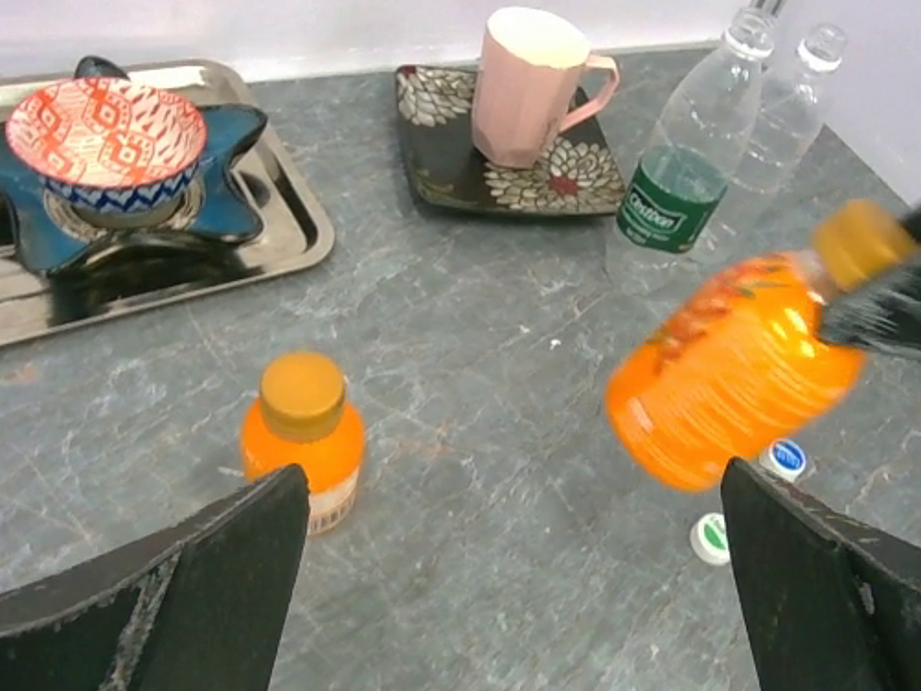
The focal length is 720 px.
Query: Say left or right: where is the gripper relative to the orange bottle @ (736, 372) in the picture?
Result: left
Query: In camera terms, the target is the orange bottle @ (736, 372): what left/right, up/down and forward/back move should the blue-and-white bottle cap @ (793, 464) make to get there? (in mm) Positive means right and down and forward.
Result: (-124, -59, -278)
